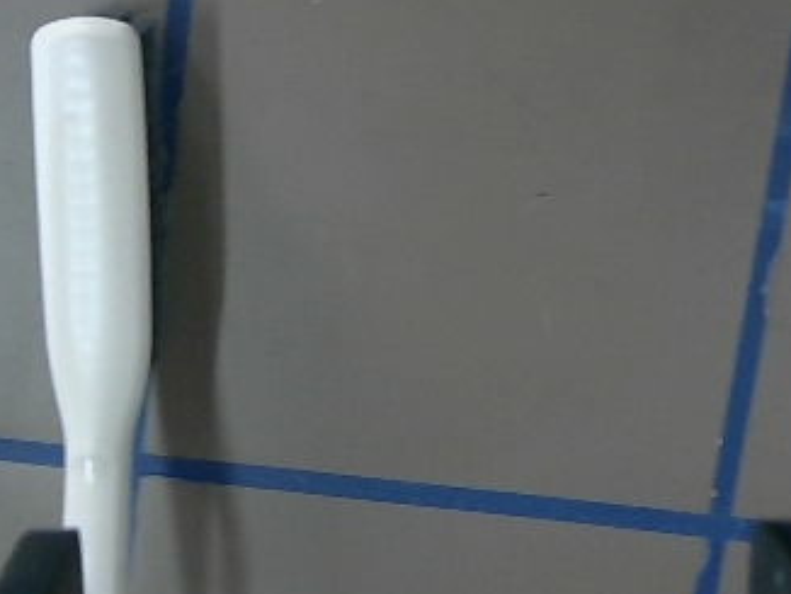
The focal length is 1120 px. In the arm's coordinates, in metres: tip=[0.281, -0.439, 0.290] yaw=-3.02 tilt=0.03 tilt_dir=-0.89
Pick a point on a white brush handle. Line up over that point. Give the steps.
White brush handle: at (88, 73)
Going straight down, the gripper lands at: (374, 244)
Error right in the picture ≈ -0.099 m
Error up in the picture ≈ 0.071 m
Picture right, in the arm's axes = (cos(yaw), sin(yaw)) = (cos(-3.02), sin(-3.02)) = (-0.993, -0.121)
Picture up, in the arm's axes = (-sin(yaw), cos(yaw)) = (0.121, -0.993)
Move = error right × picture right + error up × picture up = -0.099 × (-0.993, -0.121) + 0.071 × (0.121, -0.993) = (0.107, -0.059) m
New position = tip + move = (0.281, -0.439) + (0.107, -0.059) = (0.388, -0.498) m
Distance to move = √(0.107² + (-0.059)²) = 0.122 m
Lined up before moving (within 0.02 m)? 0.122 ≥ 0.02, so no
